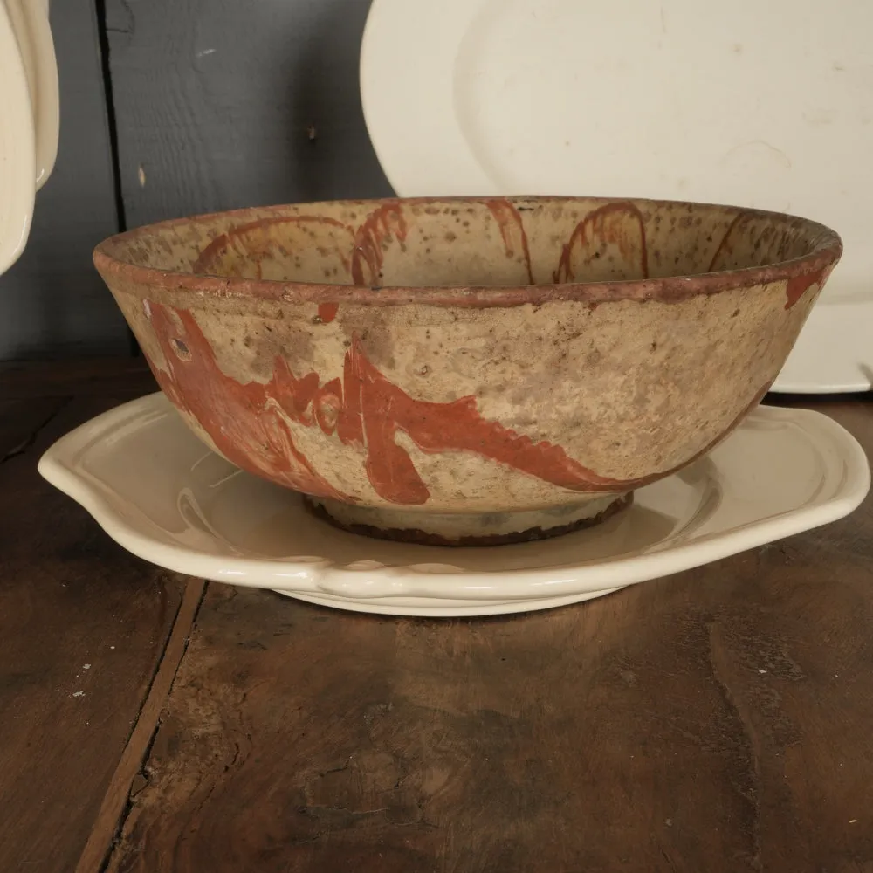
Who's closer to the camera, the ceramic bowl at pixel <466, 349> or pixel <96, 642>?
the ceramic bowl at pixel <466, 349>
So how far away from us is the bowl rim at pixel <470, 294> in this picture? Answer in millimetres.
452 millimetres
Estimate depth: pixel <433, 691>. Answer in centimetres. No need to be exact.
50 centimetres
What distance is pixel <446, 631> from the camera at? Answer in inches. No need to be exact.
21 inches
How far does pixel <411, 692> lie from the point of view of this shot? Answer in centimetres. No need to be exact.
50 centimetres
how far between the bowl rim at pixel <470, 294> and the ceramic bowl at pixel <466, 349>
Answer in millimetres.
21 millimetres
